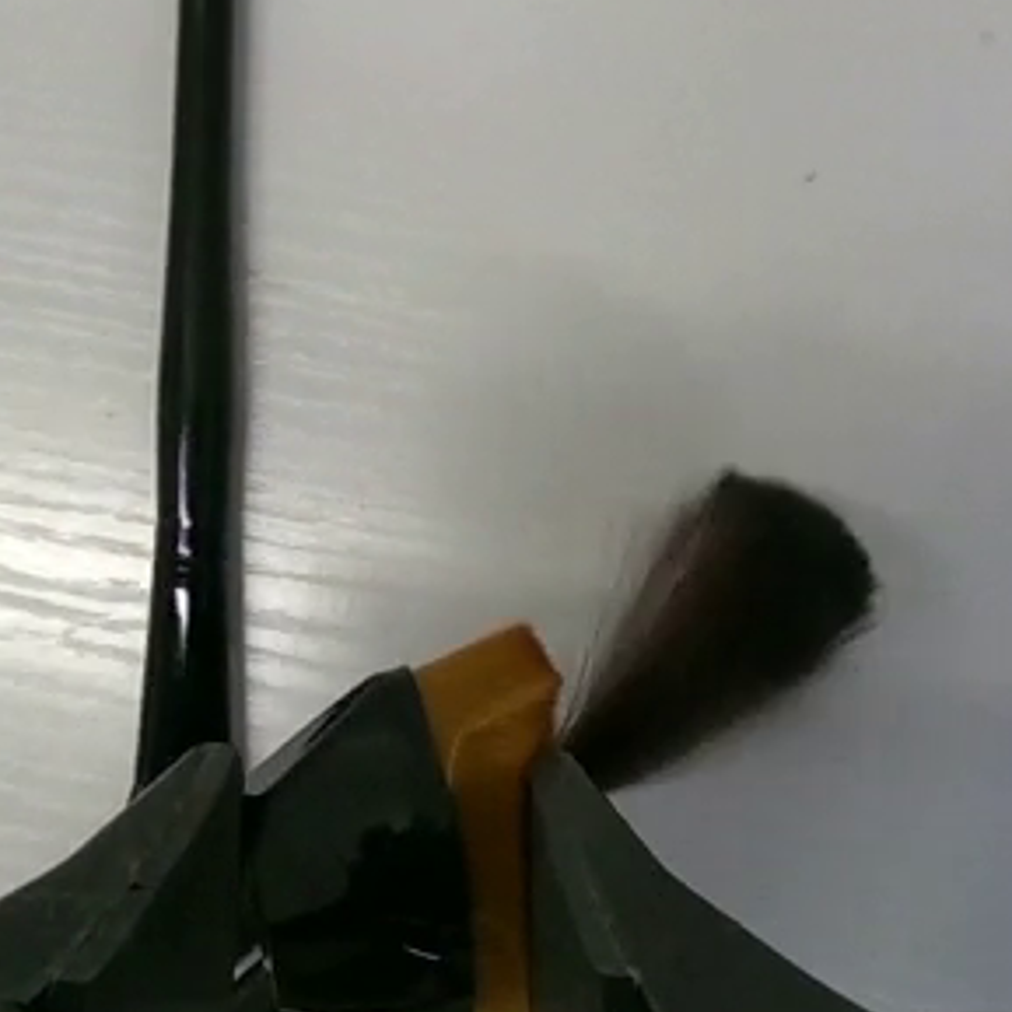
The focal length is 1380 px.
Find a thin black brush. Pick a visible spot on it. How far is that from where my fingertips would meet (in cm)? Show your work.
Where the fingertips would meet: pixel (383, 783), depth ≈ 14.9 cm
Thin black brush: pixel (751, 590), depth ≈ 20.6 cm
Forward = object depth − fingertip depth = 20.6 − 14.9 = 5.7 cm
Right of the fingertips ≈ 5.3 cm
Down from the fingertips ≈ -2.2 cm
Distance = √(forward² + right² + down²) = √(5.7² + 5.3² + (-2.2)²) = 8.1 cm
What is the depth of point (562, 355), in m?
0.21
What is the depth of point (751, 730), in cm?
21.4
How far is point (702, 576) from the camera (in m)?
0.21
